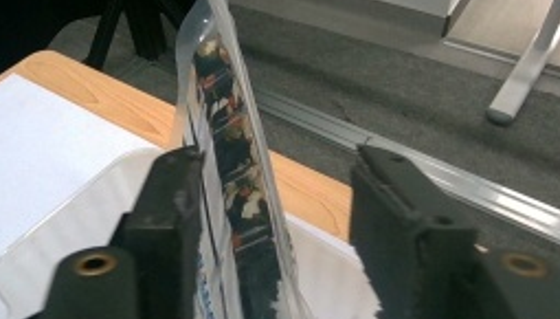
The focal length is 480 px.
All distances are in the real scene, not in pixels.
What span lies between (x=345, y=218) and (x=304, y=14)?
4.797ft

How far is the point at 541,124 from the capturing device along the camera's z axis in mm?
1344

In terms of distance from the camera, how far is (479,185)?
1211 mm

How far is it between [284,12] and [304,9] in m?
0.072

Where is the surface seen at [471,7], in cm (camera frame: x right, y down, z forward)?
(66.0, -52.8, 172.0)

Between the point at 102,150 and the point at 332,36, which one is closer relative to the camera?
the point at 102,150

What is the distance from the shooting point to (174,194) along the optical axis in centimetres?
8.1

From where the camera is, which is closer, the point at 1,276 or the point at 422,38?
the point at 1,276

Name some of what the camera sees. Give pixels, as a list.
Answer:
- bag (229, 135)

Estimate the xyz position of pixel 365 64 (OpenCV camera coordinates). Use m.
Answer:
(0.267, -0.299, 1.539)

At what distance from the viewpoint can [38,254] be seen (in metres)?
0.272

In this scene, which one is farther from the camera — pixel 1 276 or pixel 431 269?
pixel 1 276

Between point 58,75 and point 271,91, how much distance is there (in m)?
0.981

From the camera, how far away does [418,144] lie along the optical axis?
1.311m

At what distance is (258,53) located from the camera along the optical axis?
1.599 m

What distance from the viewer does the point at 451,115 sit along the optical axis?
137.6 centimetres

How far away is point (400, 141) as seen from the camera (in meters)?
1.317

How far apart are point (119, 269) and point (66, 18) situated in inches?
61.93
